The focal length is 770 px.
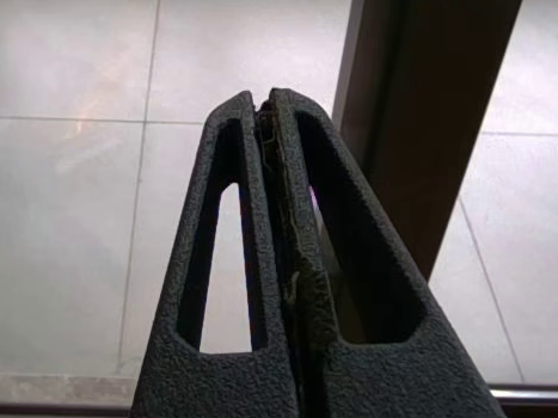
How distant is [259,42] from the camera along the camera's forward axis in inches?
70.96

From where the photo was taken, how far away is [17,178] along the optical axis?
55.53 inches

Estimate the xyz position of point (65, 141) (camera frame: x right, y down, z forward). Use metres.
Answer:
(-0.433, -0.135, 1.503)

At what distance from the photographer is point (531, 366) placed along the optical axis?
126.2 cm

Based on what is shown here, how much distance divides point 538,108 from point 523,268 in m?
0.471

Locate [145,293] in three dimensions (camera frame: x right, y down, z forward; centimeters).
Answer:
(-22.4, 13.4, 125.2)

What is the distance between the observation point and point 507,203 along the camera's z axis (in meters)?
1.501

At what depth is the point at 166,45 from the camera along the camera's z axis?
1760mm

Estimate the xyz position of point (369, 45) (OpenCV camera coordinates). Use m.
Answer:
(0.071, -0.136, 0.643)

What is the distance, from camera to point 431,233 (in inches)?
29.99

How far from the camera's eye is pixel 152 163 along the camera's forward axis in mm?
1492

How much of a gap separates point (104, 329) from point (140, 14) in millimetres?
899

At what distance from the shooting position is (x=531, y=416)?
1098 millimetres

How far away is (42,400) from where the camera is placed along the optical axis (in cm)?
109.5
